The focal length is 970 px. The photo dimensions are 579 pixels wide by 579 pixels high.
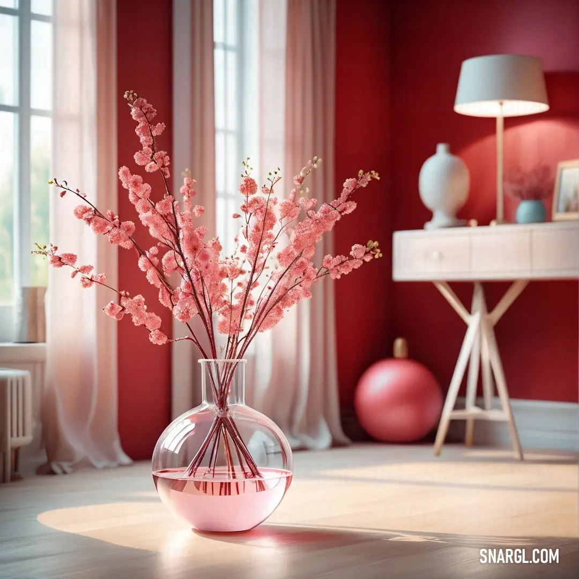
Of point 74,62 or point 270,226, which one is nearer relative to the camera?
point 270,226

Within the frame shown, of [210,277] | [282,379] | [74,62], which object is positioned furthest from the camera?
[282,379]

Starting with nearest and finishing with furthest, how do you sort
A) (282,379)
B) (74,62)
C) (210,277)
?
(210,277) < (74,62) < (282,379)

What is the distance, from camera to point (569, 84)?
15.3 ft

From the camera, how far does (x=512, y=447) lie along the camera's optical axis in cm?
475

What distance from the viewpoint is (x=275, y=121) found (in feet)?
15.4

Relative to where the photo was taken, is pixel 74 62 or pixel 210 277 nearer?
pixel 210 277

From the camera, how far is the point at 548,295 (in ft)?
15.6

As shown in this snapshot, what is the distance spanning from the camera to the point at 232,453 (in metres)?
2.44

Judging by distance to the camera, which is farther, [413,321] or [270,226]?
[413,321]

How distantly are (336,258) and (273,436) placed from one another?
1.60ft

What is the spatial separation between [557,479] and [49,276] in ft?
7.14

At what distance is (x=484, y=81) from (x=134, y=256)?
69.9 inches

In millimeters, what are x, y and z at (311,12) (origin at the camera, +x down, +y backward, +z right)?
(-1406, -4895, 113)

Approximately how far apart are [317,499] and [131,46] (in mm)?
2155

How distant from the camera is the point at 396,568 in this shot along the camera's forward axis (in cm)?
231

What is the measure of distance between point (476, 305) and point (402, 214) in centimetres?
97

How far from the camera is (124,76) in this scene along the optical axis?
419 cm

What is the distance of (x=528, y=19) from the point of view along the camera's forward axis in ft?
15.8

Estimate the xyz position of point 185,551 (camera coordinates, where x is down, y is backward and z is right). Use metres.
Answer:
(0.66, -2.45, -0.26)

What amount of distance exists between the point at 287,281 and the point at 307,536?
72cm

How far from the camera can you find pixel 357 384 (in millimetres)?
5086

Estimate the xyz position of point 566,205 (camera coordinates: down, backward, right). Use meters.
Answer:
(-0.39, -4.52, 1.30)
